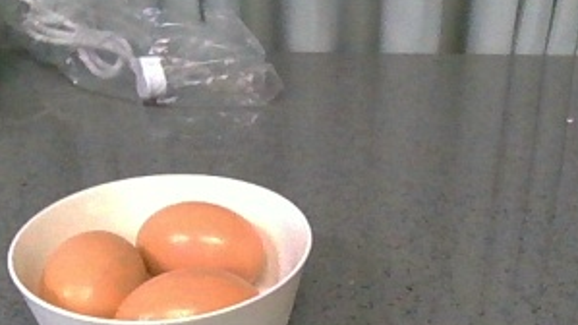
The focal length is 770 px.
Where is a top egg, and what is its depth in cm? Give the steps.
Pixel: (186, 235)
Edges: (138, 232), (263, 246)
Size in the image = sqrt((263 - 138)^2 + (246 - 232)^2) = 126 px
Physical size: about 5.5 cm
Depth = focal length * physical size / size in the image = 770 * 5.5 / 126 = 33.6 cm
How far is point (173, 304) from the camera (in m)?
0.28
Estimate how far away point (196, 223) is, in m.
0.33
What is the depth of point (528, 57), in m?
0.70
